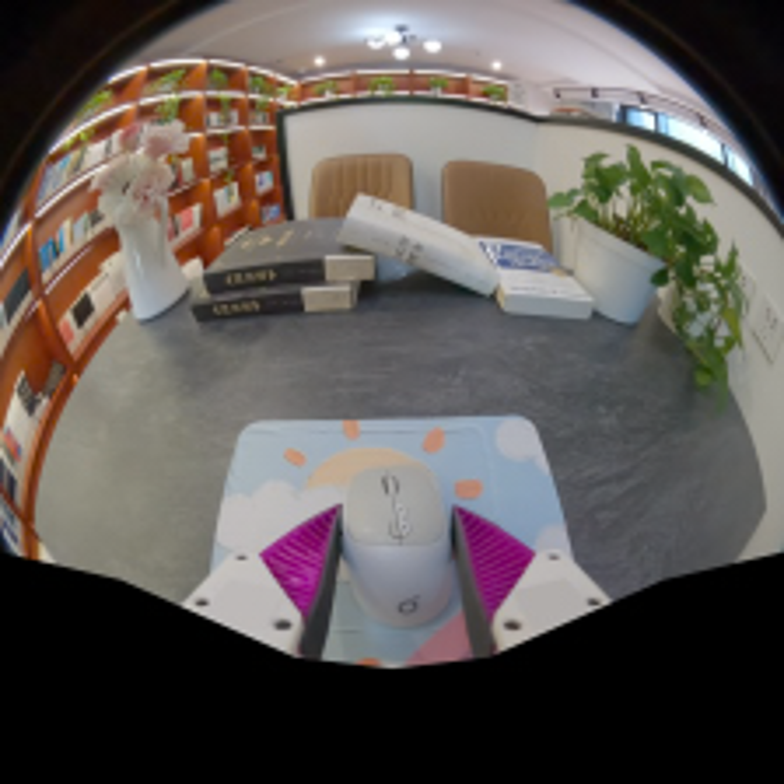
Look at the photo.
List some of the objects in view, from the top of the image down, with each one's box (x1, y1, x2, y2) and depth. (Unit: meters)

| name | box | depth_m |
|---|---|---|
| brown chair | [308, 154, 413, 217] | 0.988 |
| brown chair | [441, 161, 553, 252] | 0.809 |
| white book | [336, 196, 497, 294] | 0.317 |
| black book | [203, 217, 374, 294] | 0.347 |
| white book | [476, 238, 595, 318] | 0.363 |
| black book | [189, 276, 360, 322] | 0.352 |
| blue mouse pad | [214, 416, 570, 665] | 0.216 |

